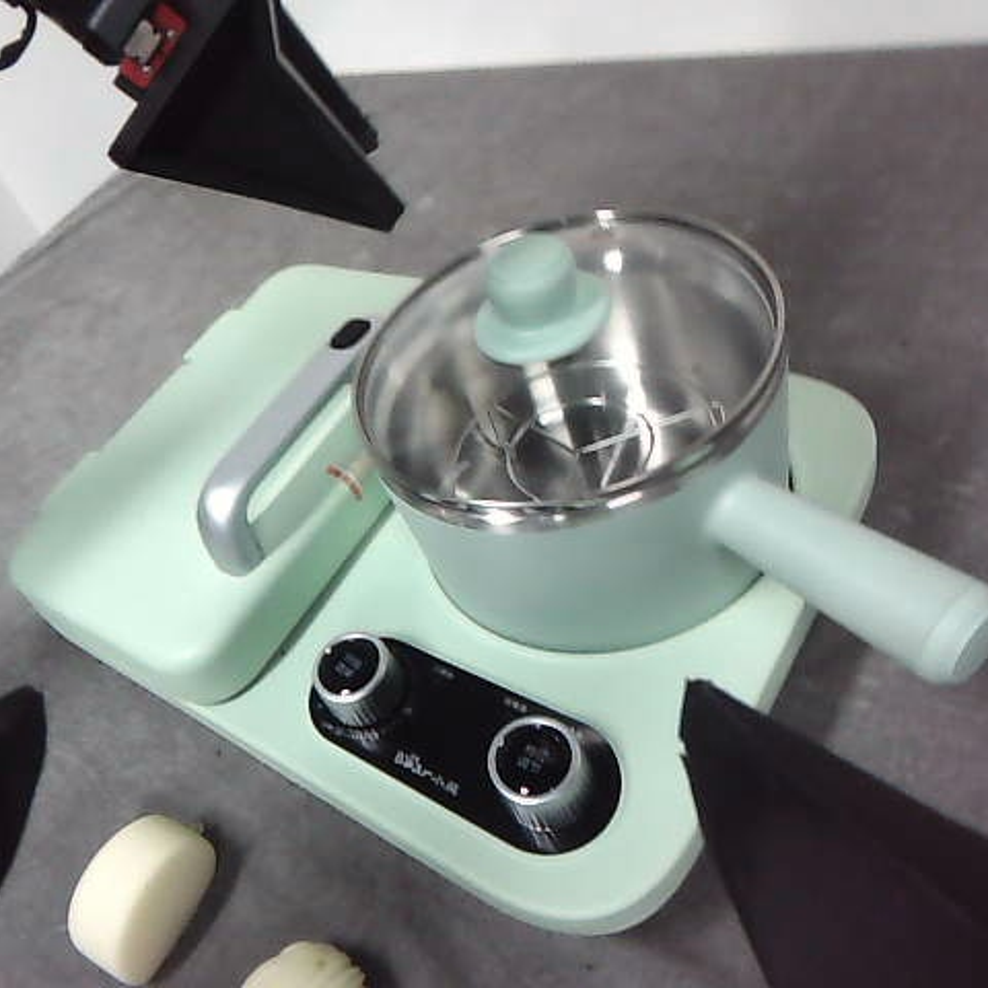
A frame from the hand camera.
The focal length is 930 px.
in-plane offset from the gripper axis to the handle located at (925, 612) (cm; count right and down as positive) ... (15.3, 5.1)
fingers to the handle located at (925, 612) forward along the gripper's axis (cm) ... 12.2
